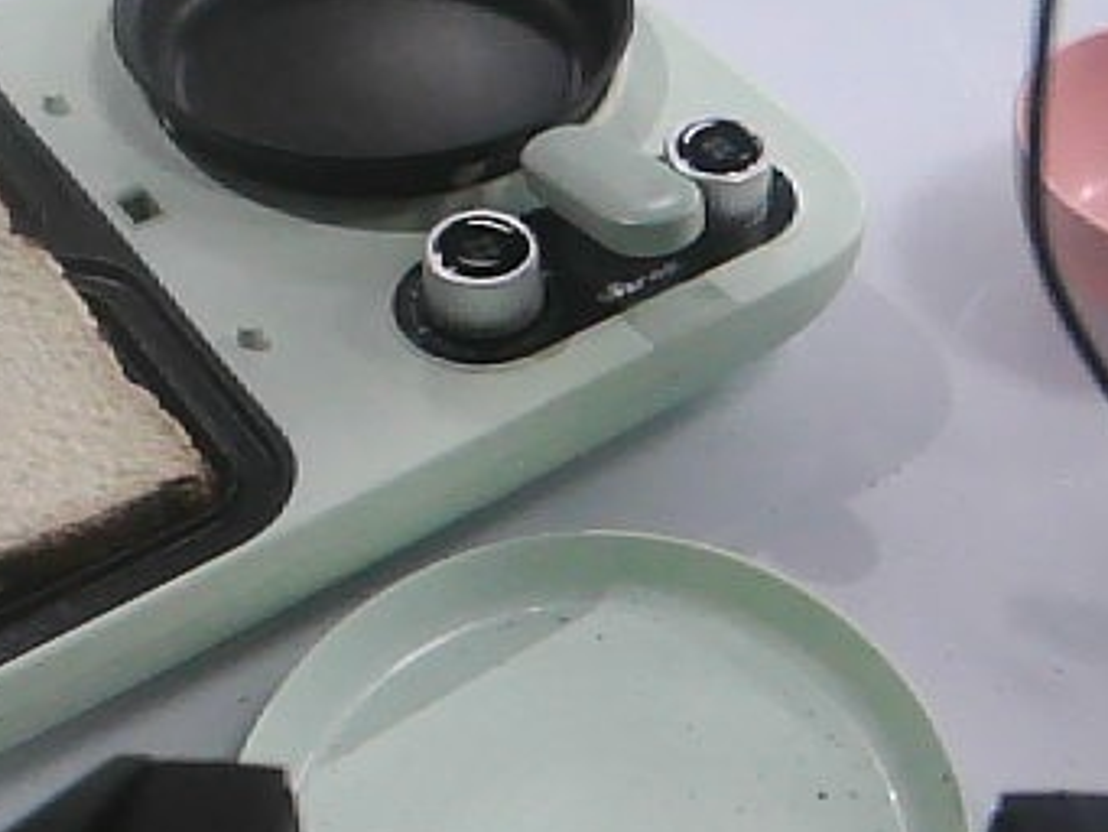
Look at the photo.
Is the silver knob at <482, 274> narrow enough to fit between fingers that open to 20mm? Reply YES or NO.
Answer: NO
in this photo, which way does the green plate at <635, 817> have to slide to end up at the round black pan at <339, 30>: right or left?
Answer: left
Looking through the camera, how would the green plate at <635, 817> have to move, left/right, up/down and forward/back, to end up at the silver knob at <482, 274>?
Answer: 42mm left, then 145mm up, then 24mm forward
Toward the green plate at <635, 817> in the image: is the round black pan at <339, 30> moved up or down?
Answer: down
